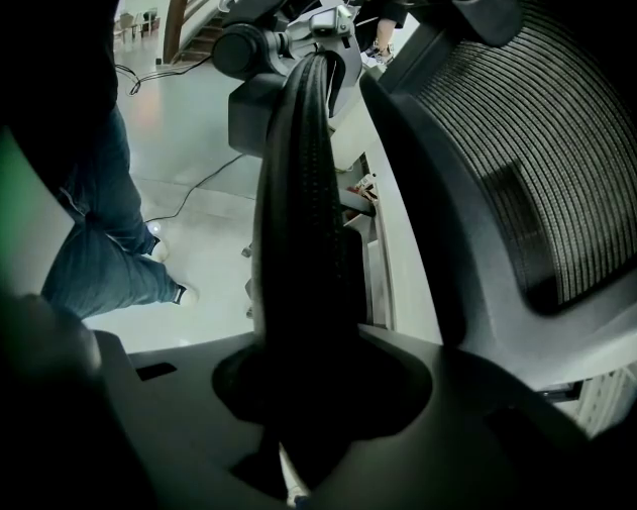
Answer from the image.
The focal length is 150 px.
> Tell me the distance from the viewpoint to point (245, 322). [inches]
34.9 in
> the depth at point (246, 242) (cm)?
101.4 cm
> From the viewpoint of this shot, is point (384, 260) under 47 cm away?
No
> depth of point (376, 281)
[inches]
39.8 in
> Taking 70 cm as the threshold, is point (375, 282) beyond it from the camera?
Yes
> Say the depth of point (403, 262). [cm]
56.4 cm
